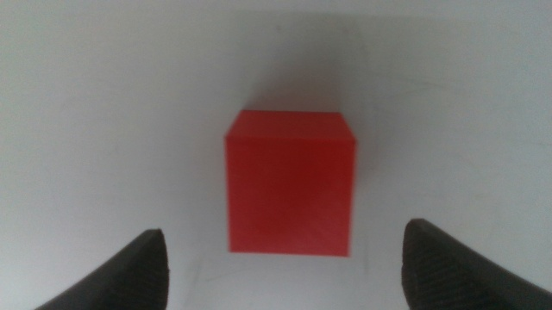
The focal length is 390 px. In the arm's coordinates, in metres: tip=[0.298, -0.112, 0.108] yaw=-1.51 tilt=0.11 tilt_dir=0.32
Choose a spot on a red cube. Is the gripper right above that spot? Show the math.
Red cube: pixel (291, 182)
Going straight down, the gripper lands at: (291, 214)
Error right in the image ≈ 0.000 m
Error up in the image ≈ 0.012 m
Image right, in the arm's axes = (cos(yaw), sin(yaw)) = (cos(-1.51), sin(-1.51)) = (0.061, -0.998)
Image up, in the arm's axes = (-sin(yaw), cos(yaw)) = (0.998, 0.061)
Move = error right × image right + error up × image up = 0.000 × (0.061, -0.998) + 0.012 × (0.998, 0.061) = (0.012, 0.001) m
New position = tip + move = (0.298, -0.112) + (0.012, 0.001) = (0.310, -0.111) m
Distance to move = √(0.012² + 0.001²) = 0.012 m
Lined up (within 0.02 m)? 0.012 < 0.02, so yes
